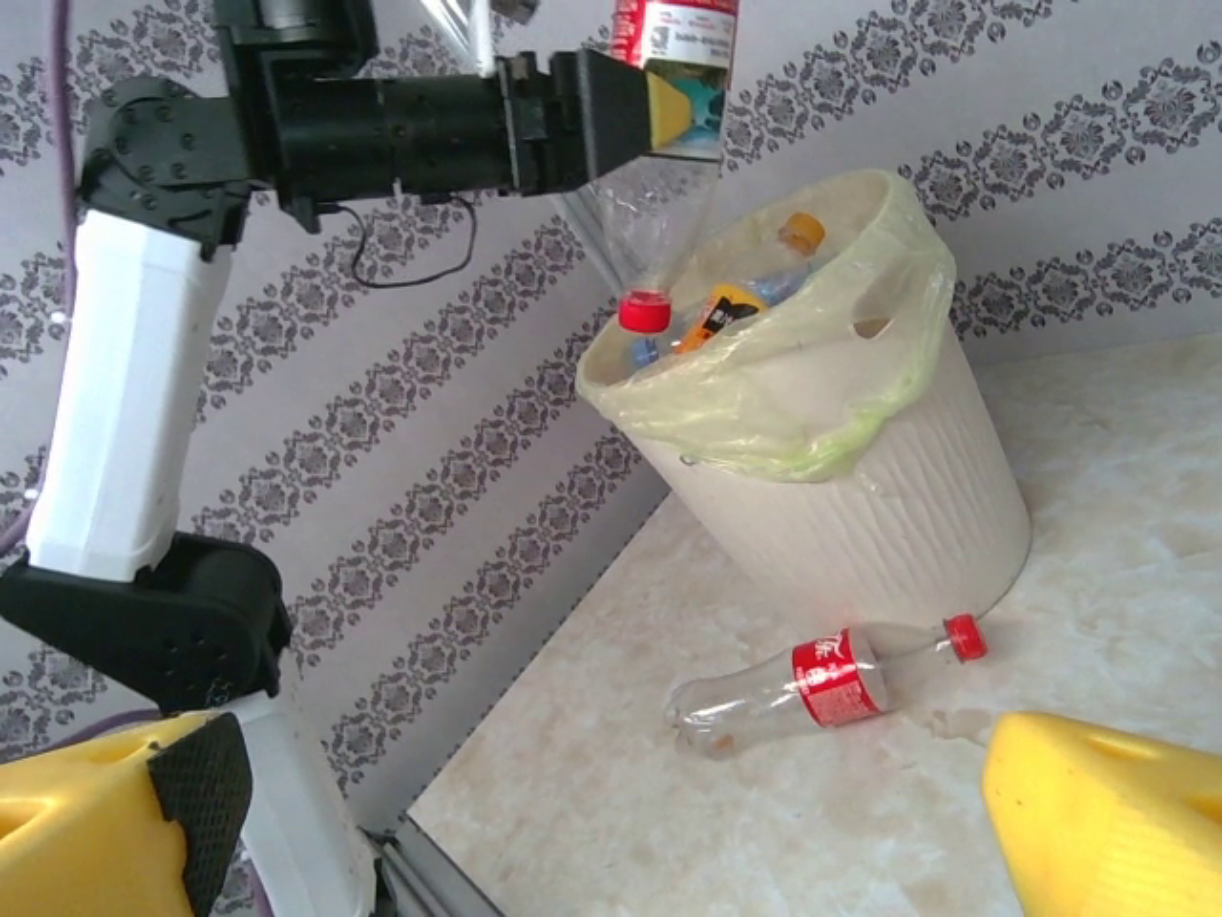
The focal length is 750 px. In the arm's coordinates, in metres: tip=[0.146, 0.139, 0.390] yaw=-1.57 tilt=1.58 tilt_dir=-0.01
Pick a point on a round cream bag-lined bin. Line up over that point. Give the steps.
Round cream bag-lined bin: at (825, 434)
Going straight down, the gripper lands: below the picture
Gap right in the picture ≈ 0.050 m
Gap up in the picture ≈ 0.360 m
Picture right, in the arm's axes = (cos(yaw), sin(yaw)) = (cos(-1.57), sin(-1.57)) = (0.001, -1.000)
Picture up, in the arm's axes = (-sin(yaw), cos(yaw)) = (1.000, 0.001)
Move = gap right × picture right + gap up × picture up = 0.050 × (0.001, -1.000) + 0.360 × (1.000, 0.001) = (0.360, -0.050) m
Target = tip + move = (0.146, 0.139) + (0.360, -0.050) = (0.506, 0.089) m
Length of the move = √(0.360² + (-0.050)²) = 0.363 m
Lined up to begin with (within 0.02 m)? 0.363 ≥ 0.02, so no
